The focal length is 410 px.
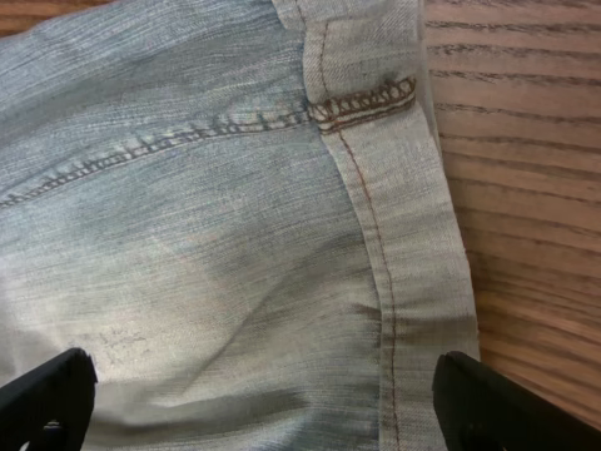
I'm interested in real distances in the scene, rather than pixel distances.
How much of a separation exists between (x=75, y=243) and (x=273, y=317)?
4.10 inches

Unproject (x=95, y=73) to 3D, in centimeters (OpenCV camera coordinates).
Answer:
(-9.0, -6.7, 16.9)

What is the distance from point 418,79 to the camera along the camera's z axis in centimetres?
14.8

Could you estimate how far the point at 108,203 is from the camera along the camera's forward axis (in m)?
0.181

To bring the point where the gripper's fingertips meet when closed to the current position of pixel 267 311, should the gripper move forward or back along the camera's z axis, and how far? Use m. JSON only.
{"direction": "forward", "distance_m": 0.087}

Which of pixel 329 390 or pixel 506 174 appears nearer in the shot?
pixel 506 174

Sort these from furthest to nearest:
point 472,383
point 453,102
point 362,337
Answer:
1. point 362,337
2. point 453,102
3. point 472,383

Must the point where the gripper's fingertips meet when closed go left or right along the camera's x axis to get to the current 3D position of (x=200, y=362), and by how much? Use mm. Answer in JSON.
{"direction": "left", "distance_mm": 39}

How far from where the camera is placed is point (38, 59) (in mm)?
169

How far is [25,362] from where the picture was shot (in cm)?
21.5

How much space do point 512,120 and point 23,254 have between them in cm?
23.2

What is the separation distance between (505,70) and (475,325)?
9.4 cm

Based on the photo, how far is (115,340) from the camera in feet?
0.648

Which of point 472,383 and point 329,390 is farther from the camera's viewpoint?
point 329,390

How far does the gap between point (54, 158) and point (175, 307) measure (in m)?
0.089

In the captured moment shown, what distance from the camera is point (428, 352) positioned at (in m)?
0.170

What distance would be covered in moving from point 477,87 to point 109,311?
0.189 meters

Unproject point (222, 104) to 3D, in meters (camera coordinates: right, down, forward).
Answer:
(-0.031, -0.048, 0.159)

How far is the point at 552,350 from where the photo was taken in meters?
0.170

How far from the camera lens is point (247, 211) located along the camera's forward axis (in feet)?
0.557

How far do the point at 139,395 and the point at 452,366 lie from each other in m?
0.170

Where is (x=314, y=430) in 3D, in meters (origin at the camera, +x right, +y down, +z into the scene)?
(0.006, 0.095, 0.189)

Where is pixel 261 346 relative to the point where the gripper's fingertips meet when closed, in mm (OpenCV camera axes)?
(-9, 21, 90)

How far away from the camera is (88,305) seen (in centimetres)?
19.8

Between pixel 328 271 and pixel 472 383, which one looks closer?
pixel 472 383

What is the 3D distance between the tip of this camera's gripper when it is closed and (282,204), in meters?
0.084

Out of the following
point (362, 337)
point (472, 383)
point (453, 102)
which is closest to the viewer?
point (472, 383)
